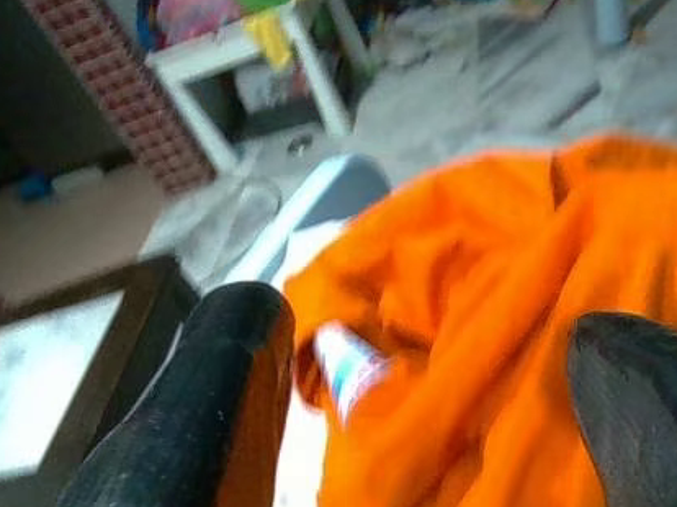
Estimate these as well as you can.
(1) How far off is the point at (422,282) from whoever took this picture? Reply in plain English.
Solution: The point at (422,282) sits about 34.2cm away.
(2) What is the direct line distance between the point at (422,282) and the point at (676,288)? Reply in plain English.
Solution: Around 16.7cm, point to point.
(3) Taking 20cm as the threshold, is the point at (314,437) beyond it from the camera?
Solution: yes
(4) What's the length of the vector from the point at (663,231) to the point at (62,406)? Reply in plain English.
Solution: I get 80.1cm.
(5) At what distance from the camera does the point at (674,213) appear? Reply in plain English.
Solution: About 19.5cm.
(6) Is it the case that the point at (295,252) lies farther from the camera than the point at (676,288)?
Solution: yes
